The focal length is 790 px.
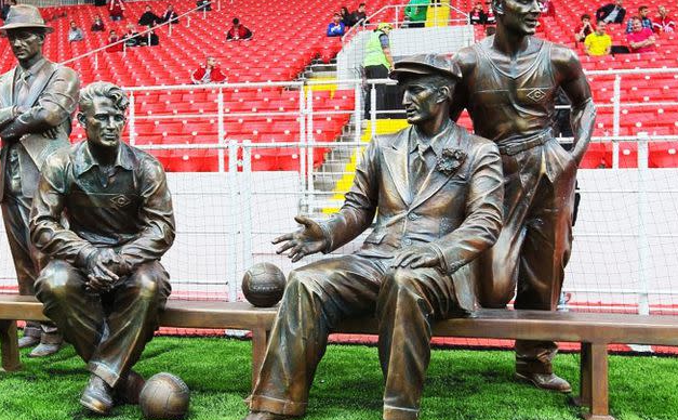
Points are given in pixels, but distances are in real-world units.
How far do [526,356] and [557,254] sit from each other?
71cm

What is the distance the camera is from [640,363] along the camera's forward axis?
202 inches

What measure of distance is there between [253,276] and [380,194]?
0.82 metres

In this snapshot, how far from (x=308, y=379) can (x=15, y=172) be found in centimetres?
259

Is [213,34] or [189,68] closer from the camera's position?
[189,68]

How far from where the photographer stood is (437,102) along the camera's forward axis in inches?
155

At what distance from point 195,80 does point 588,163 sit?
287 inches

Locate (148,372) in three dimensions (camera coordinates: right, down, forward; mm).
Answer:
(-1171, 1002, 4820)

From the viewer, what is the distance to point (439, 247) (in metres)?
3.59

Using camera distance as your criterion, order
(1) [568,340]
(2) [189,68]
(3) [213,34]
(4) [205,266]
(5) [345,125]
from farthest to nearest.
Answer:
(3) [213,34]
(2) [189,68]
(5) [345,125]
(4) [205,266]
(1) [568,340]

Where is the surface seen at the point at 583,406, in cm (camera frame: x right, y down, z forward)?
(125, 101, 409)

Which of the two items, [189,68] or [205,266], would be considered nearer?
[205,266]

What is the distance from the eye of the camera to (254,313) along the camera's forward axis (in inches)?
163

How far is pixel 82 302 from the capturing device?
4059 millimetres

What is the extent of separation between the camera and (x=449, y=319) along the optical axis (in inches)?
151

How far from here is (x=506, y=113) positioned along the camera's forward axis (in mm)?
4173

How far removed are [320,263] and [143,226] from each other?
112cm

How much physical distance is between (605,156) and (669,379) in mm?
5306

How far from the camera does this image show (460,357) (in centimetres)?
534

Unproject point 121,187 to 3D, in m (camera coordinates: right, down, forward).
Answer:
(-1.18, -0.12, 4.25)

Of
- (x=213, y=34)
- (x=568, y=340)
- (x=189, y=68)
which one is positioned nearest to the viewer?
(x=568, y=340)

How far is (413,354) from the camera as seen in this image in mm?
3494
